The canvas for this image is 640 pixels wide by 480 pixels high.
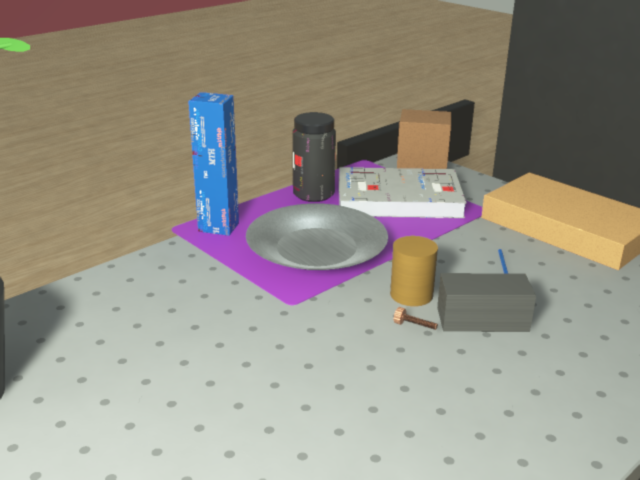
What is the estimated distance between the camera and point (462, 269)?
3.187ft

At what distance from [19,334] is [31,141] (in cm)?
279.8

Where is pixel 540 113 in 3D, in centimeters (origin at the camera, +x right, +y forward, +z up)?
(42.3, 145.9, 24.2)

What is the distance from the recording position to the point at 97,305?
35.01 inches

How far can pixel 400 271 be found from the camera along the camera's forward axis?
34.65 inches

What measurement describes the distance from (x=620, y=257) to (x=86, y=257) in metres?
1.904

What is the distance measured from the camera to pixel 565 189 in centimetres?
110.4

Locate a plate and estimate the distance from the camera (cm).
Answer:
(316, 236), 103.4 cm

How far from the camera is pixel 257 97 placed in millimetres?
4007

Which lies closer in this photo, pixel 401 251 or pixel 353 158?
pixel 401 251

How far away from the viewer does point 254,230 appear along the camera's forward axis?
3.328 ft

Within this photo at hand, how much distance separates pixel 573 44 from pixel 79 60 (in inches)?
151.30

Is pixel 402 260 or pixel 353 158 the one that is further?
pixel 353 158

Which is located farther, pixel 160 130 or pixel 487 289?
pixel 160 130

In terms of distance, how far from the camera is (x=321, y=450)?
2.244 ft

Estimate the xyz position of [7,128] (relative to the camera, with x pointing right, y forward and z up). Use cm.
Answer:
(-145.8, 355.3, 52.0)

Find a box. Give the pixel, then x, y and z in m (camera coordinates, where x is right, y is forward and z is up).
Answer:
(567,219), at (0.331, 1.018, 0.027)

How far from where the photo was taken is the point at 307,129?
1084 millimetres

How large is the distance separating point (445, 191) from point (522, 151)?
18.31 inches
